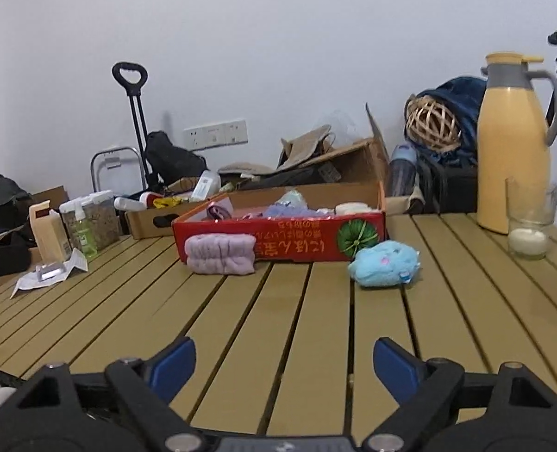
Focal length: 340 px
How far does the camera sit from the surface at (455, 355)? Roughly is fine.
25 centimetres.
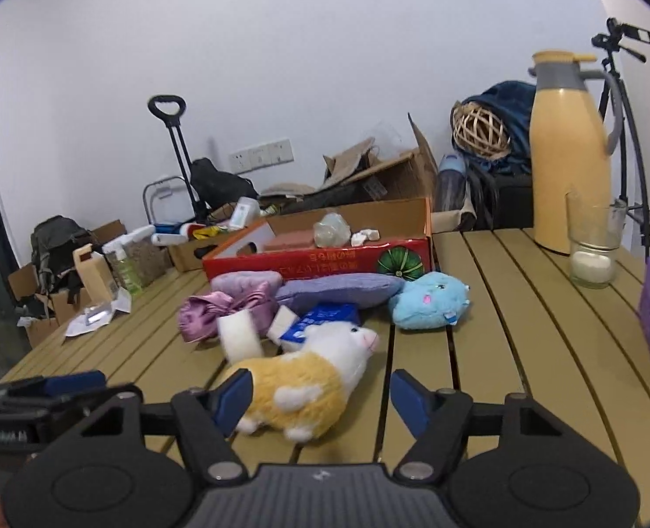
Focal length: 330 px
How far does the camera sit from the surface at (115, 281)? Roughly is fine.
66 centimetres.
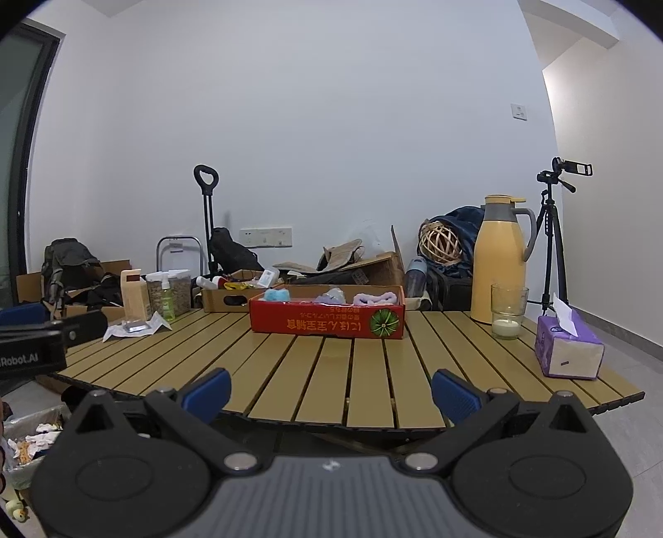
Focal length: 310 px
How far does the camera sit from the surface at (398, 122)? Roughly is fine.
123 centimetres.
